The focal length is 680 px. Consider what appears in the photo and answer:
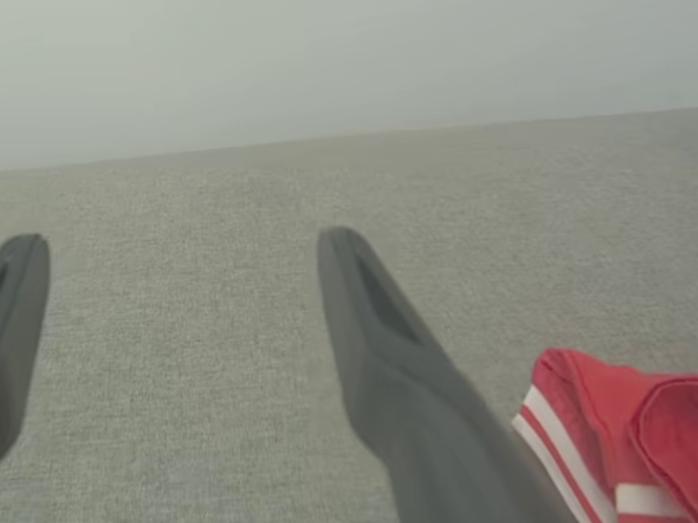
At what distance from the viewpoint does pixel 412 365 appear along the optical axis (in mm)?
81

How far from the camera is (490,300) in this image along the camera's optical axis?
322 mm

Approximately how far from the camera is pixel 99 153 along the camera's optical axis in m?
0.648

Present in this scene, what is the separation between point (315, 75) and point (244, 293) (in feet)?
1.230

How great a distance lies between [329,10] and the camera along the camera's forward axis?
2.020 ft

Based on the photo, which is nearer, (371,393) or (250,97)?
(371,393)

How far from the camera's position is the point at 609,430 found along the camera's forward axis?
0.769ft

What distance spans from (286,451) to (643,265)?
19.5 centimetres

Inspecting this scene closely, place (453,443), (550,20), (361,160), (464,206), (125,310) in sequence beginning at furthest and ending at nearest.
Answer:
(550,20)
(361,160)
(464,206)
(125,310)
(453,443)

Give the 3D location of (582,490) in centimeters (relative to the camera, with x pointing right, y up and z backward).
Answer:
(7.3, -7.2, -23.8)

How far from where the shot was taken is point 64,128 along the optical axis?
0.627 m

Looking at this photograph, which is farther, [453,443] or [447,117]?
[447,117]

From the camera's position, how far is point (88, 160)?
2.128ft

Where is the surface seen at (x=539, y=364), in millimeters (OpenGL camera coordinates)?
(67, -36, -262)

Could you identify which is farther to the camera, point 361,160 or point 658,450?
point 361,160

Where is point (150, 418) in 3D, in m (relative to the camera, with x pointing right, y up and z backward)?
(-0.076, -0.061, -0.260)

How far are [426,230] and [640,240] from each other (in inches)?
4.00

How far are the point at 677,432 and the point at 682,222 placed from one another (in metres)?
0.184

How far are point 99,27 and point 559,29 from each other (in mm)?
432

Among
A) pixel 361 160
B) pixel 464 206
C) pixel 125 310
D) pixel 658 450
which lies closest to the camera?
pixel 658 450

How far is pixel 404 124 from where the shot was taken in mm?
689

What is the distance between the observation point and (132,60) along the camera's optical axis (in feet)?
1.983

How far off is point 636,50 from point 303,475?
1.979 feet
